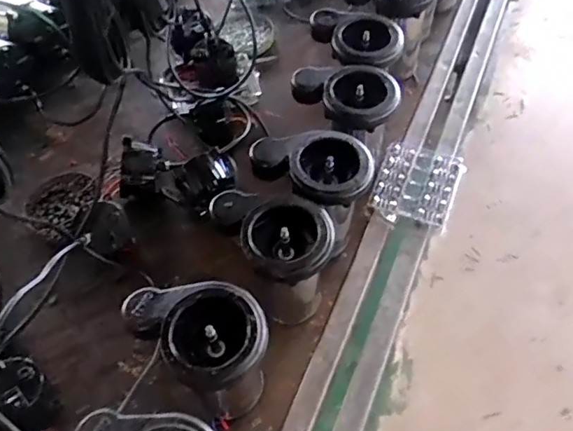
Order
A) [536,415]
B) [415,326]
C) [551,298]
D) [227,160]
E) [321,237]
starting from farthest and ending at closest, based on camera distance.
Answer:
[551,298]
[415,326]
[536,415]
[227,160]
[321,237]

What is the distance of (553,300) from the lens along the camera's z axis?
1819mm

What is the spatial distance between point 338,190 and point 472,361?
1.101 meters

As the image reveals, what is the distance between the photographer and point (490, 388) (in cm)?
149.8

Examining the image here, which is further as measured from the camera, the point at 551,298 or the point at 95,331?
the point at 551,298

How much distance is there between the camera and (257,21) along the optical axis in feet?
4.069

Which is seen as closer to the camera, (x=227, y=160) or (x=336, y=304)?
(x=336, y=304)

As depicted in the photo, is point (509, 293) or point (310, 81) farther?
point (509, 293)

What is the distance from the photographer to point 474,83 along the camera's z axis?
1053 millimetres

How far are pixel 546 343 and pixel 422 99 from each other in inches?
39.49

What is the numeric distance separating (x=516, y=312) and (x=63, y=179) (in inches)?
56.09

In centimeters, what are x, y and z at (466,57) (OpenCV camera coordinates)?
(39.4, -34.6, 112.8)

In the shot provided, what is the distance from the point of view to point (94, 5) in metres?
0.511

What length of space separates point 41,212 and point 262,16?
0.684 metres

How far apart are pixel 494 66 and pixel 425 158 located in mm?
1496

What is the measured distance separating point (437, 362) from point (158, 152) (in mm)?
1087

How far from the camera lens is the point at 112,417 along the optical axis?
21.07 inches

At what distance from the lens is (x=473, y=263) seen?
1.745 meters

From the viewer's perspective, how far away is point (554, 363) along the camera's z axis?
1560 millimetres

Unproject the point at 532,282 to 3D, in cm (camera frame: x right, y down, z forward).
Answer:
(87.4, 23.7, 183.3)

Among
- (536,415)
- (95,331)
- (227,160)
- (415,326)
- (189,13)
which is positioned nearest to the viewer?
(95,331)

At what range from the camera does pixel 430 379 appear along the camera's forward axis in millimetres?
1534

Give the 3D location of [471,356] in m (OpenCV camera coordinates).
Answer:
(0.562, 0.428, 1.569)
